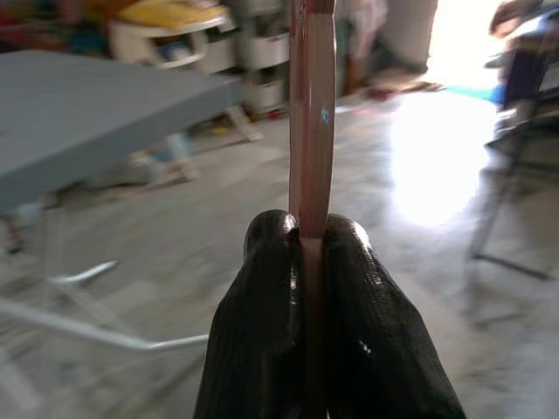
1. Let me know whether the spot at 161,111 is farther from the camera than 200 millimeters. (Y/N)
Y
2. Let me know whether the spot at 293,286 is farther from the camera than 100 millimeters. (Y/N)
N
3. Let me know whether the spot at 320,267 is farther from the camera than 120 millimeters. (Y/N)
N
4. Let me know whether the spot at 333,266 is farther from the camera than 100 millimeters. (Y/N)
N
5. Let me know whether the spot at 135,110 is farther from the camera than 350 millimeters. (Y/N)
Y
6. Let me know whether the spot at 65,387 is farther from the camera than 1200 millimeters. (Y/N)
N
